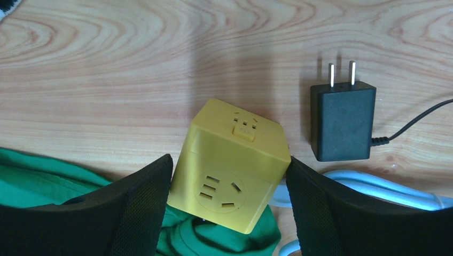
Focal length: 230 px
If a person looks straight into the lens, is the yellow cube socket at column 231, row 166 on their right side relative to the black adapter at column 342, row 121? Yes
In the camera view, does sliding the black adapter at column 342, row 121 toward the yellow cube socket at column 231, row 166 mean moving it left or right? Left
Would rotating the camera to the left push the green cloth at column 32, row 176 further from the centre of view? No
